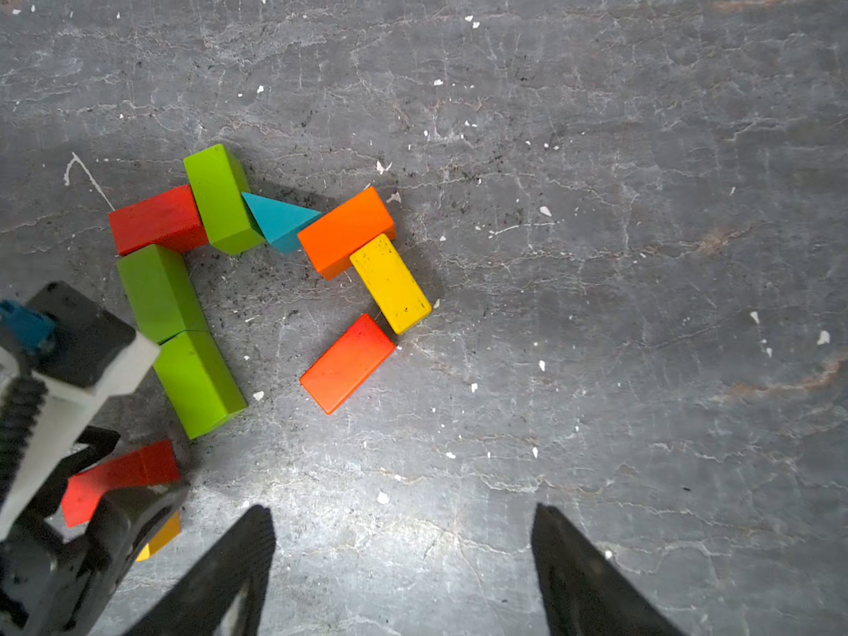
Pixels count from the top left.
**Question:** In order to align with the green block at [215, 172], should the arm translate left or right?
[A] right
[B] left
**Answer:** [B]

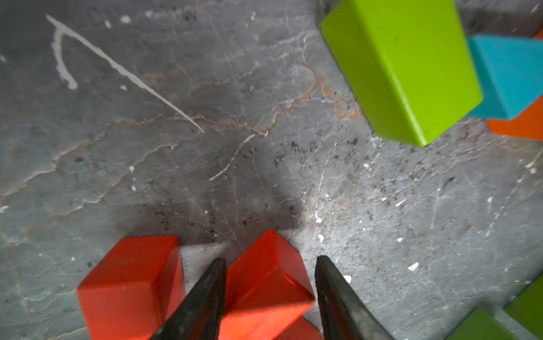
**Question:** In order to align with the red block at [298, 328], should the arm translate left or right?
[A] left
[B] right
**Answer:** [B]

